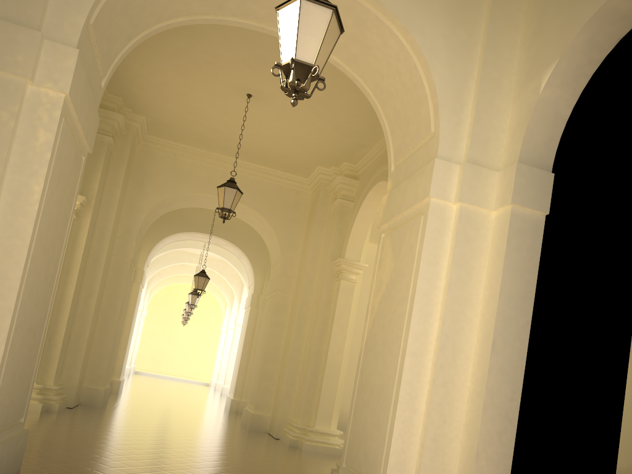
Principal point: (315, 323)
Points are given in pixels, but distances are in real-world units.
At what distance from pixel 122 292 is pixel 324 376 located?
17.2ft

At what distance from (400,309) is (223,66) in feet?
20.3

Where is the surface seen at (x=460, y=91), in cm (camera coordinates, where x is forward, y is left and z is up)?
(582, -156, 250)

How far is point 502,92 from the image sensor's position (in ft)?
19.2

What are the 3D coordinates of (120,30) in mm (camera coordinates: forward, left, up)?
(5762, 2082, 3120)

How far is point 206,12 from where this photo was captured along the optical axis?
6.33 meters

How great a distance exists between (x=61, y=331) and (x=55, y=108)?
7026mm

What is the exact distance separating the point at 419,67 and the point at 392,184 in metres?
1.42

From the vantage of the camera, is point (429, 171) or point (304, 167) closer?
point (429, 171)

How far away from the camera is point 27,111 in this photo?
4683 millimetres

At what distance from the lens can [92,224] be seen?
1140cm

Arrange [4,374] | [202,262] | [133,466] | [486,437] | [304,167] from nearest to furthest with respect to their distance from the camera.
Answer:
[4,374], [486,437], [133,466], [304,167], [202,262]

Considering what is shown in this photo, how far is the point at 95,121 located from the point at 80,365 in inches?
272

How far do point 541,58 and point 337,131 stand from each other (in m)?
6.10

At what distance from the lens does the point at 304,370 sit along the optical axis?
41.4 ft

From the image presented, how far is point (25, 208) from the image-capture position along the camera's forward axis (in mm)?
4637

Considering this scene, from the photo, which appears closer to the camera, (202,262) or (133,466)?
(133,466)

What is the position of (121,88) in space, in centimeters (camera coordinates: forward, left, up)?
(1094, 393, 475)

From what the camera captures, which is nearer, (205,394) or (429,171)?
(429,171)

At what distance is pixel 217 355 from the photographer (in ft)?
112

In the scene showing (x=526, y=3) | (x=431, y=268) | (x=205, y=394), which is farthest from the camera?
(x=205, y=394)

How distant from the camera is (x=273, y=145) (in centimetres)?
1240

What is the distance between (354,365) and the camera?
19.0m
